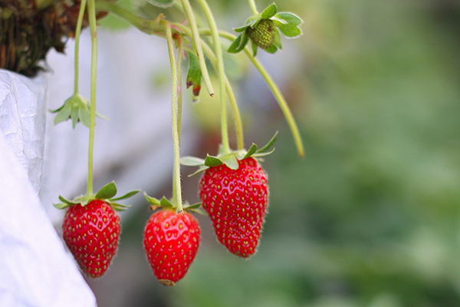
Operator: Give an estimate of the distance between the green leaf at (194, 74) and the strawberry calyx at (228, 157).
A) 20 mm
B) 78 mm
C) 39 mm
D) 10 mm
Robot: C
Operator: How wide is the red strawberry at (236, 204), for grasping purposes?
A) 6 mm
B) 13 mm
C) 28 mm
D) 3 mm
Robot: C
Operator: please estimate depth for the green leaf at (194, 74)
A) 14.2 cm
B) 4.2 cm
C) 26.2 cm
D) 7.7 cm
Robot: C
